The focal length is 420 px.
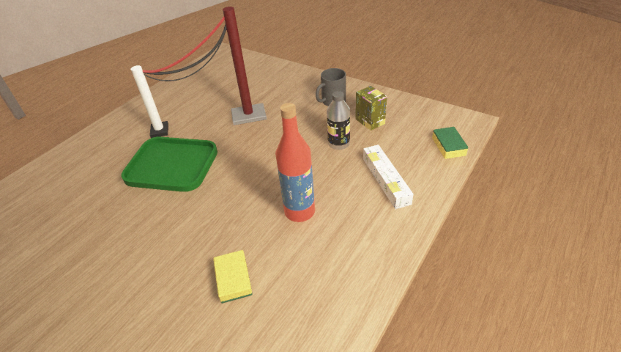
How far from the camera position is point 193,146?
4.086ft

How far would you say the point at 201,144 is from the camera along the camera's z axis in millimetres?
1243

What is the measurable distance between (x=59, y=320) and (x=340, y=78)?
3.244 feet

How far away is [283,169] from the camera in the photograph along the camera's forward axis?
90.5 centimetres

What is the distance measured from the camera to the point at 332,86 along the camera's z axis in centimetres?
130.3

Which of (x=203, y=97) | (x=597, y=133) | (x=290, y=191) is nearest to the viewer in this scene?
(x=290, y=191)

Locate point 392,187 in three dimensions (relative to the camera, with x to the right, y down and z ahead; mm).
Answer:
(199, 27, 1025)

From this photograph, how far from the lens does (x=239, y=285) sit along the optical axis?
33.99 inches

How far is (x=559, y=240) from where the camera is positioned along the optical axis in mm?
1884

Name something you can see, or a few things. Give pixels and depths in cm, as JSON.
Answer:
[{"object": "bottle", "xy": [294, 169], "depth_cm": 89.6}, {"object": "mug", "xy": [331, 85], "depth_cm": 130.0}, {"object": "box", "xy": [370, 107], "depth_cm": 119.9}, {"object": "tray", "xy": [170, 164], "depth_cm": 119.1}]

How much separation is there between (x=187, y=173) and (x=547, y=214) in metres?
1.68

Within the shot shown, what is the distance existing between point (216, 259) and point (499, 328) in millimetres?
1218

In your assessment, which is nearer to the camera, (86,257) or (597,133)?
(86,257)

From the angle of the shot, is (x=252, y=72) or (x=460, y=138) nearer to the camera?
(x=460, y=138)

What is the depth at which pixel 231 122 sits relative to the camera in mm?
1328

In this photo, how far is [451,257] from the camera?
185.4 centimetres

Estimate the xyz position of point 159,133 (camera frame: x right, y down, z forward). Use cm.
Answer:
(-45.8, -12.7, 128.5)

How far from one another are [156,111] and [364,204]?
0.68 m
